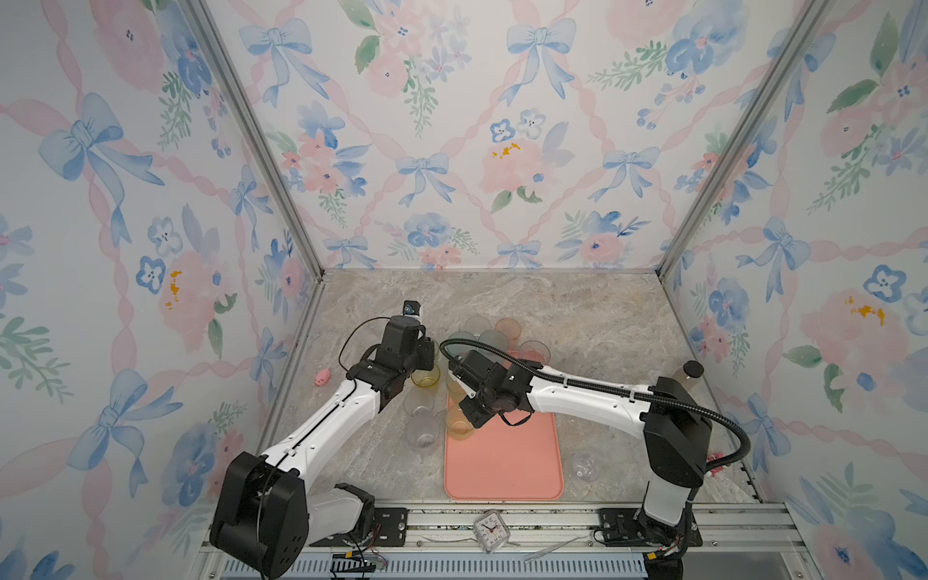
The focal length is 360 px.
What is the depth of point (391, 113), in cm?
89.8
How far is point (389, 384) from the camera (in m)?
0.601
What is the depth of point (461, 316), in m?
1.130
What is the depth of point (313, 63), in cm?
81.0
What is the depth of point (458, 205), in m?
1.093
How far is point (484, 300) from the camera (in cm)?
117.4
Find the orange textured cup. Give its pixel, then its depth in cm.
(508, 326), 103.7 cm
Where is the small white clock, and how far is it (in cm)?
(491, 529), 73.6 cm
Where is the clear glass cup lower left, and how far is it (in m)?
(423, 432), 0.886 m
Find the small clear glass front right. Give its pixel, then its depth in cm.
(586, 468), 82.2 cm
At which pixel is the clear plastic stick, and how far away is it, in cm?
(577, 538), 74.7 cm
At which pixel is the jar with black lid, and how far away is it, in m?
(693, 369), 0.898 m
